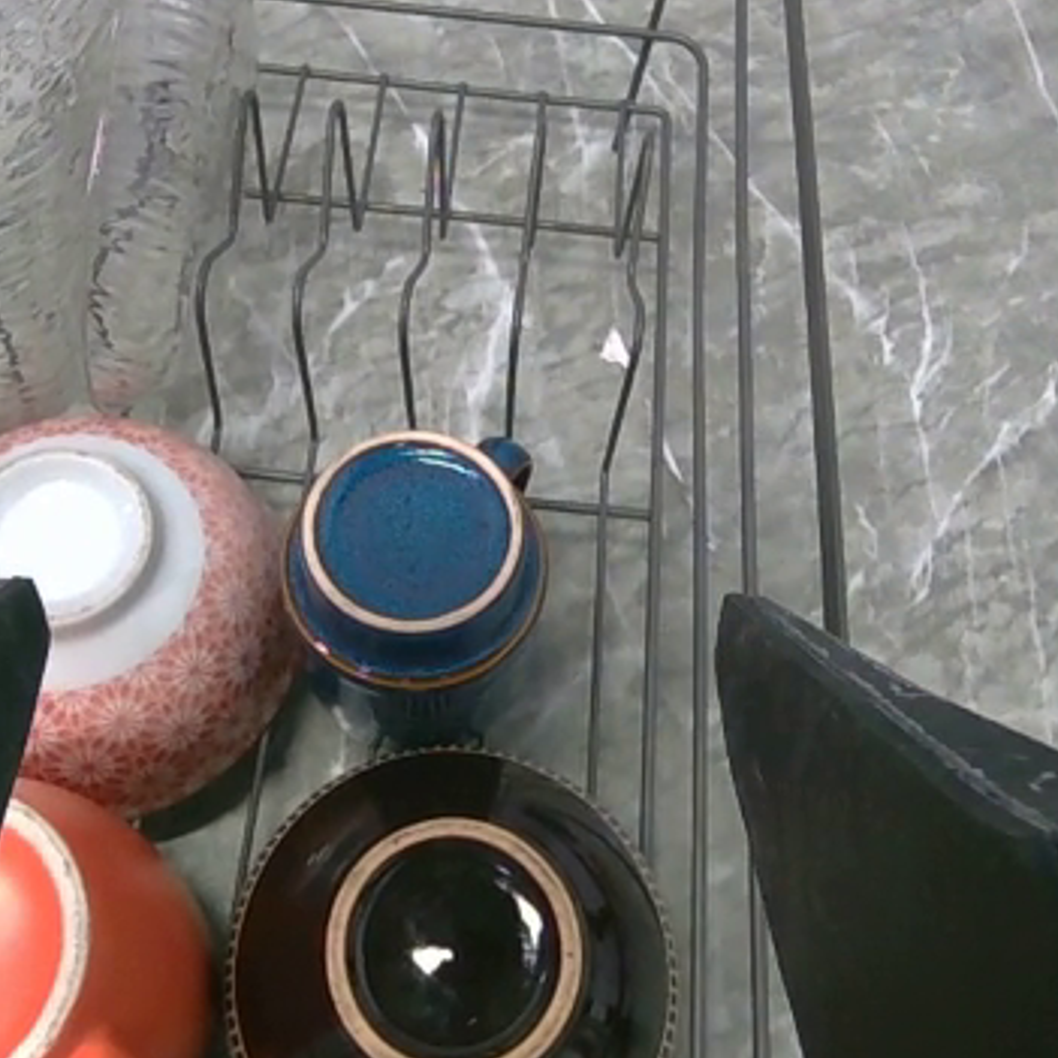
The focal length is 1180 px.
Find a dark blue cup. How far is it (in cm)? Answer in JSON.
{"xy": [417, 565], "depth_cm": 26.3}
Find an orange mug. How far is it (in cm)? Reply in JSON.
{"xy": [82, 1008], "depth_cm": 20.0}
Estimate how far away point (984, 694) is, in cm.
36.0
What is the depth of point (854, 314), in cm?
42.5
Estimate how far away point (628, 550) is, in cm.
38.0
